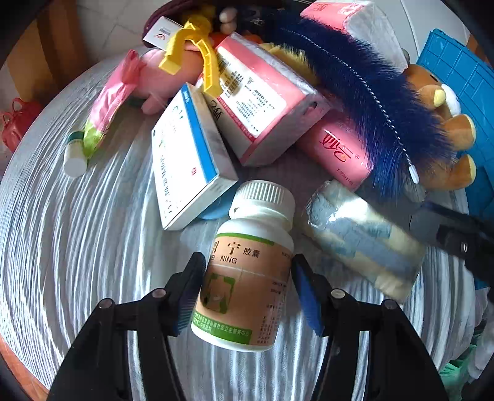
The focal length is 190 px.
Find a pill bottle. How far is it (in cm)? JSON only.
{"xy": [247, 271], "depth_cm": 9.4}
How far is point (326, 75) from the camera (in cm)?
13.0
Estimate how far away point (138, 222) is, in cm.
14.2
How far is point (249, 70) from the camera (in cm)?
11.7
